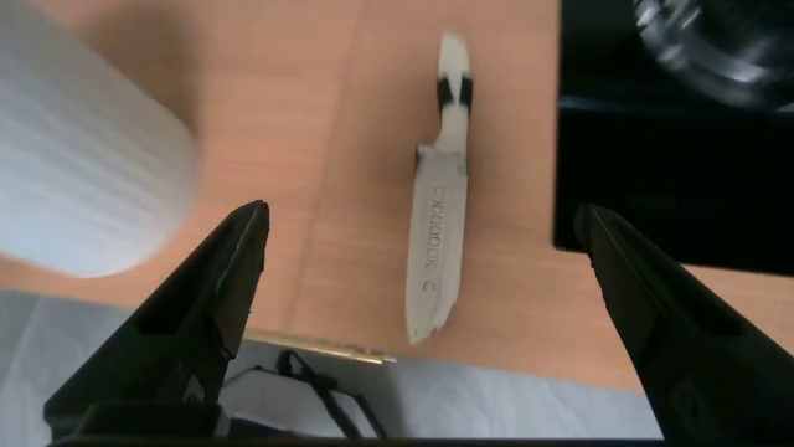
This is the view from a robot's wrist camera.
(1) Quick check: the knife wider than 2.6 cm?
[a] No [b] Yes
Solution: b
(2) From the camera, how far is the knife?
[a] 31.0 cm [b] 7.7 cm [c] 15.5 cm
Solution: a
